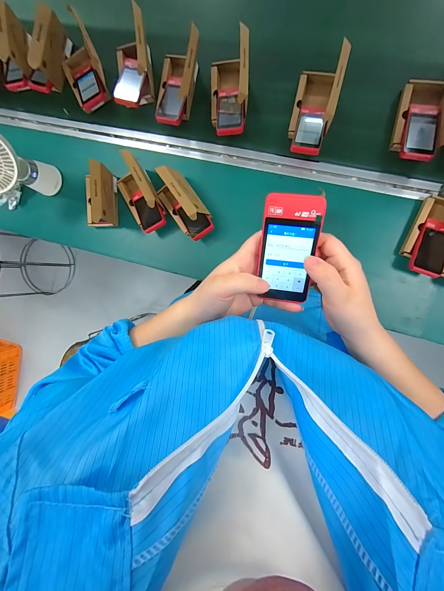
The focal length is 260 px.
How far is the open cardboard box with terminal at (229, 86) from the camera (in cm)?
61.4
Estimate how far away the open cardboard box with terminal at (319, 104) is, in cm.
58.4
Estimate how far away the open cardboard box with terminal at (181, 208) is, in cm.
64.6
